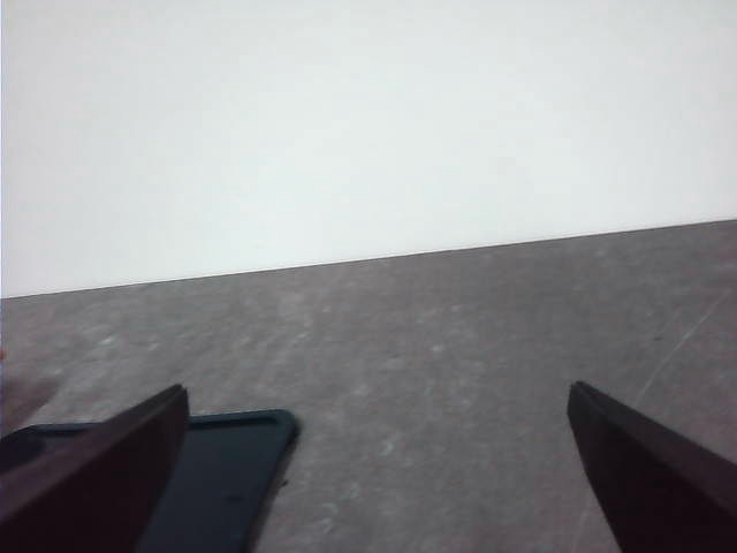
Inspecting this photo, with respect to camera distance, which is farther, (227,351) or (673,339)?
(227,351)

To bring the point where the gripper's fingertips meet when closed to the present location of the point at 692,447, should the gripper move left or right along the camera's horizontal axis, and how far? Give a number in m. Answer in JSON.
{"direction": "right", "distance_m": 0.053}

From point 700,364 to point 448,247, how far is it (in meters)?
0.39

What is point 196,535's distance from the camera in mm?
319

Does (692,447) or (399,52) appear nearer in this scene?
(692,447)

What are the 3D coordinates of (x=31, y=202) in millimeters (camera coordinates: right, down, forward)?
(-541, -114, 815)

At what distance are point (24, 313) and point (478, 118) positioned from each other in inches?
28.79

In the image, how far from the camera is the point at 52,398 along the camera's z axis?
524mm

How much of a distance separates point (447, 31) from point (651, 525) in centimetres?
65.0

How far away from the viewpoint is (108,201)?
796 millimetres

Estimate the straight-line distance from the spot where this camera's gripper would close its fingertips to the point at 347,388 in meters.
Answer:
0.34

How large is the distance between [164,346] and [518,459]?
1.405 ft

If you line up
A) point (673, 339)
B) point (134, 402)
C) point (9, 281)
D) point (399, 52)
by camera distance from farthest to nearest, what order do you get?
point (9, 281)
point (399, 52)
point (134, 402)
point (673, 339)

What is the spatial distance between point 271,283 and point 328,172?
17.9cm

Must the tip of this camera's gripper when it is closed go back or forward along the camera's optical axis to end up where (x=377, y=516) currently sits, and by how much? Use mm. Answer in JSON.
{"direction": "forward", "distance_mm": 190}

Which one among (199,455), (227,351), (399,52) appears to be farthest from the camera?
(399,52)

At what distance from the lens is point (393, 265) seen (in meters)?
0.73

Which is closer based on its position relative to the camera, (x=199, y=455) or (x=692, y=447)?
(x=692, y=447)

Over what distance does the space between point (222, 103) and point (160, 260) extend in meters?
0.27

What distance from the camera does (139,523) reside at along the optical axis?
0.10 metres

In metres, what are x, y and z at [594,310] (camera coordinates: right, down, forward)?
(0.213, 0.035, 0.511)

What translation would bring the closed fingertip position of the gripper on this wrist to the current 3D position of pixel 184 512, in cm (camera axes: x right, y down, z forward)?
(-12.6, 12.5, 21.6)

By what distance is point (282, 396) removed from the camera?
0.46 metres

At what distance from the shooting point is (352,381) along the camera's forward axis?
0.46 m

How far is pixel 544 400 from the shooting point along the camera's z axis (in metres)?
0.39

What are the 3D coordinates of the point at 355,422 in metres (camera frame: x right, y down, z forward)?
(-0.018, 0.115, 0.405)

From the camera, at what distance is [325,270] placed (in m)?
0.76
